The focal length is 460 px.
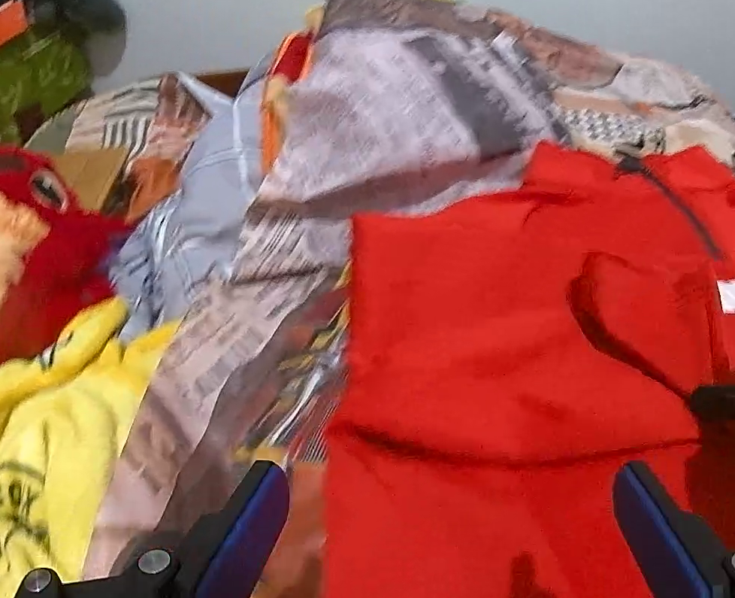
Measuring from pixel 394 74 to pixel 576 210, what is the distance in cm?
20.9

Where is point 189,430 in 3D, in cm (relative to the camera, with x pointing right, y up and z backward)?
(-11.2, -7.7, -26.1)

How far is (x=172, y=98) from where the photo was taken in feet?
2.325

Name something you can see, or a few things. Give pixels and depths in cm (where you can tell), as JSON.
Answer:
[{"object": "dark zipper", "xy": [683, 205], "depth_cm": 32.4}, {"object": "patterned bedsheet", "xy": [390, 85], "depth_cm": 39.1}, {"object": "yellow shirt", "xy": [22, 484]}, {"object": "red jacket", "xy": [525, 341], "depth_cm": 27.0}]

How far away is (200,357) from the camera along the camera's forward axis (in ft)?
0.993

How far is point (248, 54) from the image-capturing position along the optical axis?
1.230 meters

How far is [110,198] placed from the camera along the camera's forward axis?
1.726ft

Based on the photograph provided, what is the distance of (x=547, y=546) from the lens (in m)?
0.182

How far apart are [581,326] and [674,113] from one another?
17.06 inches

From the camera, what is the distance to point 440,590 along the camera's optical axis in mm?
176

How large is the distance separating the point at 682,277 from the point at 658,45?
1.278 meters

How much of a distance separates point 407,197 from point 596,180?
7.00 inches

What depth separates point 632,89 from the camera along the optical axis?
509mm

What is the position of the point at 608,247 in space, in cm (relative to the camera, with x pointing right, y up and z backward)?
(17.6, 4.1, -30.9)

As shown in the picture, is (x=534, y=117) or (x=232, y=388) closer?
(x=232, y=388)

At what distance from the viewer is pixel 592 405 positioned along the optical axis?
228mm

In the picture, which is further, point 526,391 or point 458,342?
point 458,342

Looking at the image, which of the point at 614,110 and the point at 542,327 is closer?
the point at 542,327
